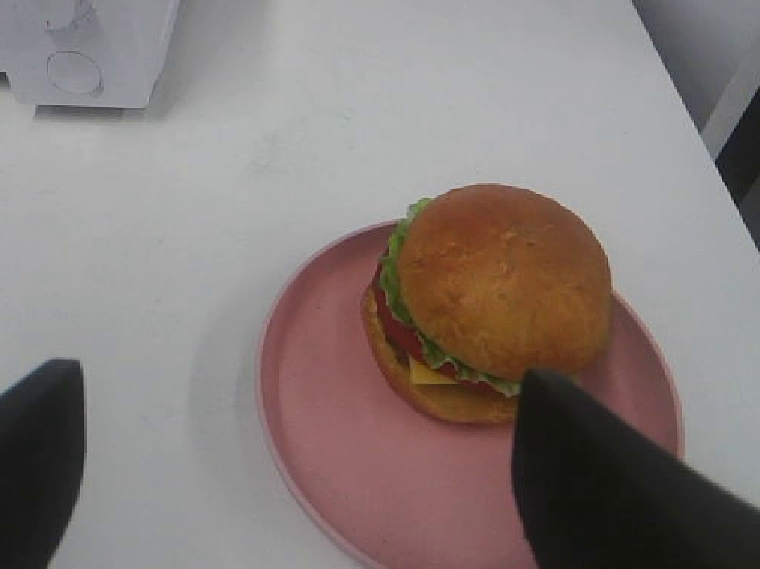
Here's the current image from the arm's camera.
The burger near x=494, y=301 lies ahead of the gripper tips, along the gripper axis, by 17.8 centimetres.
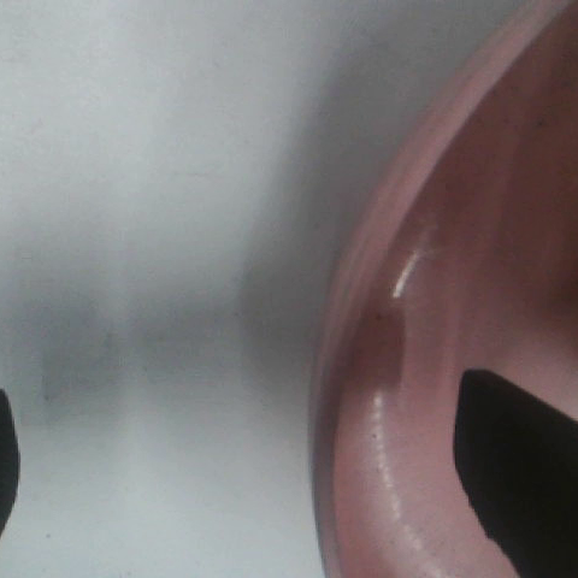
The round pink plate near x=465, y=363 lies ahead of the gripper tips, along the gripper axis, by 1.4 centimetres.
